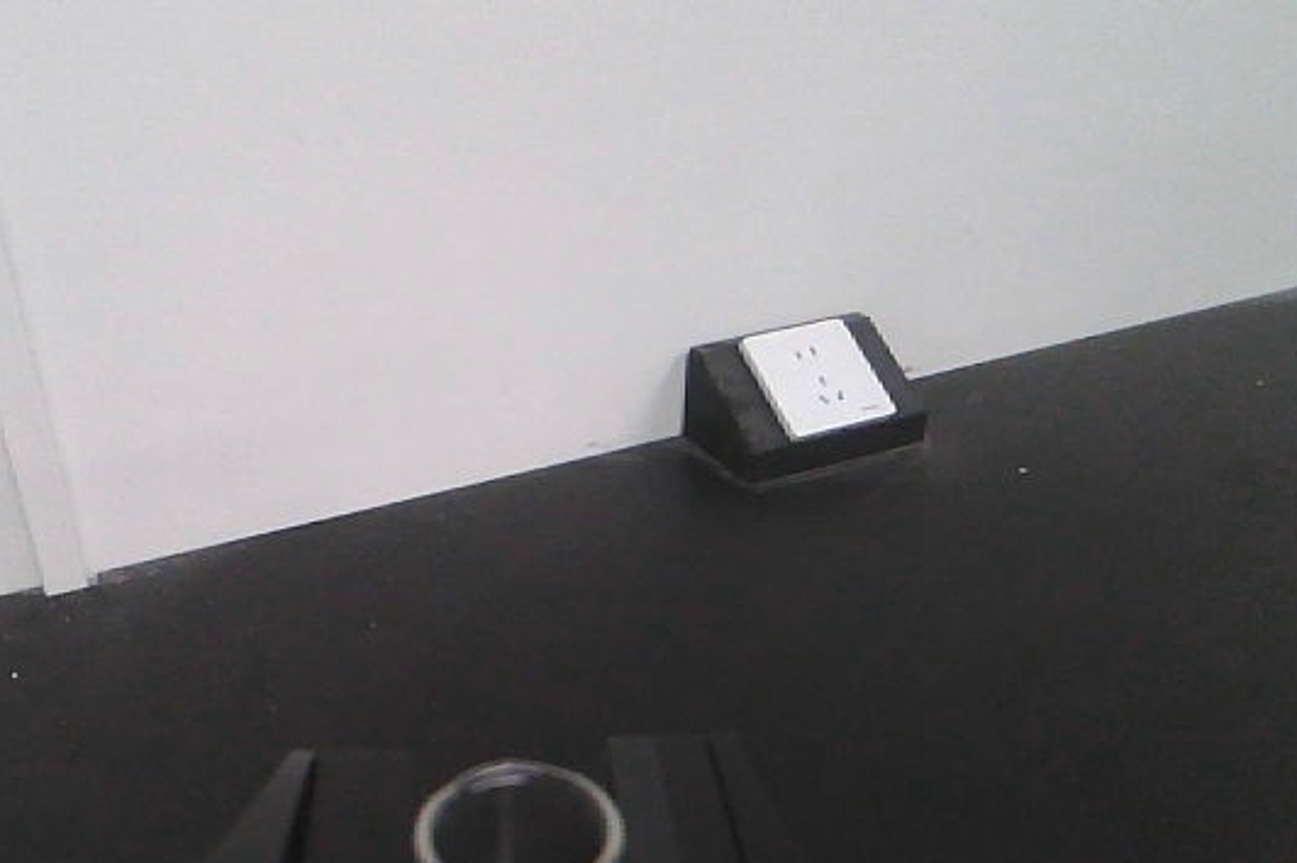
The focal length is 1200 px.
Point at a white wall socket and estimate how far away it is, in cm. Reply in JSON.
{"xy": [817, 379], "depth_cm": 83.5}
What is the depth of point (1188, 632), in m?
0.655
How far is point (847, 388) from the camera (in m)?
0.836
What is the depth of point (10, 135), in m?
0.601
